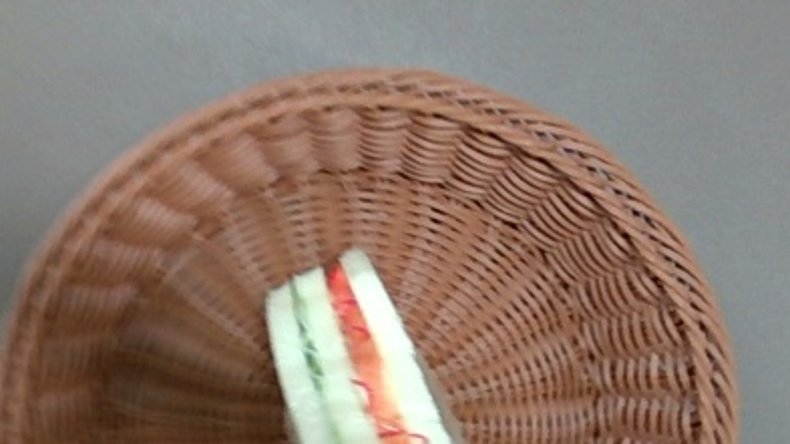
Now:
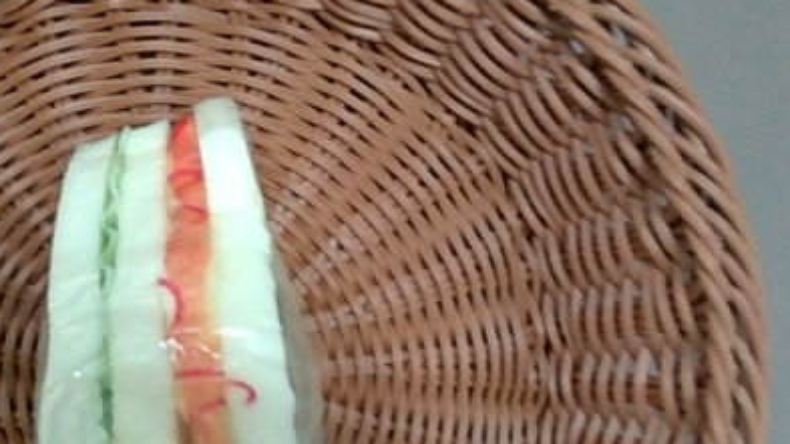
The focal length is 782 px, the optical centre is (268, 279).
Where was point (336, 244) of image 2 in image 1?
[440, 320]
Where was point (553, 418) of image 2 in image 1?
[604, 403]
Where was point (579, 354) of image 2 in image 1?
[613, 360]
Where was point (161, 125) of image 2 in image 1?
[318, 271]
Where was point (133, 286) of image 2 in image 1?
[339, 387]
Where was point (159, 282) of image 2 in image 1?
[354, 382]
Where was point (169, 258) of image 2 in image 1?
[356, 367]
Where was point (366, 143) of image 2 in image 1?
[447, 249]
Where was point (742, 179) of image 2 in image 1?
[708, 215]
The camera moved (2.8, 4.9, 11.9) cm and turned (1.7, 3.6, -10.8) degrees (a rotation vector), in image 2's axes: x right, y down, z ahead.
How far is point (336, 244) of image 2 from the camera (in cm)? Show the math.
Match in image 1: (440, 320)
Lens distortion: small
Without the rotation = (440, 320) rotated by (-1.7, -3.6, 10.8) degrees = (377, 369)
Disparity in y = 369 - 244 = 125 px
Pixels from centre = 369 - 279 = 90 px
Depth = (focal length × move down - pixels from centre × move ahead) / disparity = (782 × 4.9 - 90 × 11.9) / 125 = (3831.8 - 1071) / 125 = 2760.8 / 125 = 22.1 cm
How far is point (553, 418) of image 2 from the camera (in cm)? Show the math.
Match in image 1: (604, 403)
Lens distortion: small
Without the rotation = (604, 403) rotated by (-1.7, -3.6, 10.8) degrees = (519, 479)
Disparity in y = 479 - 418 = 61 px
Pixels from centre = 479 - 279 = 200 px
Depth = (focal length × move down - pixels from centre × move ahead) / disparity = (782 × 4.9 - 200 × 11.9) / 61 = (3831.8 - 2380) / 61 = 1451.8 / 61 = 23.8 cm
